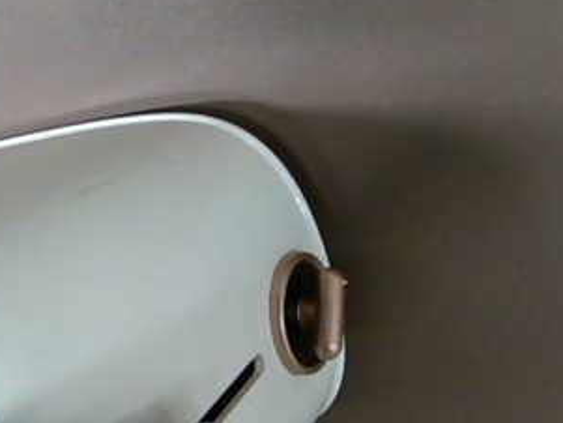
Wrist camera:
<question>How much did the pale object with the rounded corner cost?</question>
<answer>I can't tell its price from the photo.</answer>
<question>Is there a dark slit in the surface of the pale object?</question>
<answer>Yes, near the bottom.</answer>
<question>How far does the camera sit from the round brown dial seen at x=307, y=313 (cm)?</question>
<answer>23.2 centimeters</answer>
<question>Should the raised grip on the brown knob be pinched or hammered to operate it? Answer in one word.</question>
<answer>Pinched</answer>
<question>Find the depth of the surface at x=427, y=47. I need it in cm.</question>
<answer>22.9 centimeters</answer>
